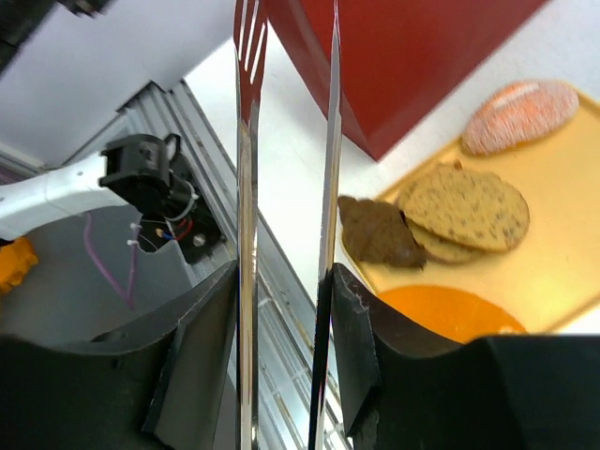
For the pink roll at (520, 115), the width is 0.061 m.
The segment joining the orange loaf at (451, 314) and the brown croissant at (374, 232) has a length of 0.109 m.
From the viewpoint of this photo, the brown croissant at (374, 232) is 0.384 m away.
